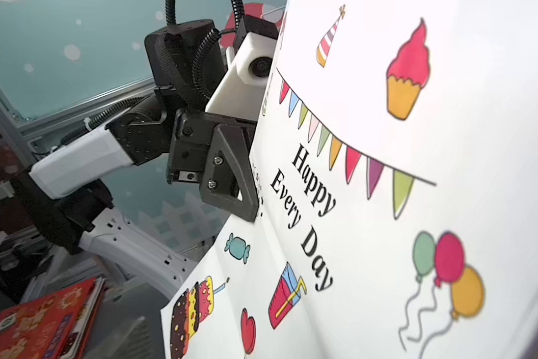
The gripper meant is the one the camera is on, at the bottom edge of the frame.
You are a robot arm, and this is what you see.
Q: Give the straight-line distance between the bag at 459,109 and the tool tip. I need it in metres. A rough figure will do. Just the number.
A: 0.07
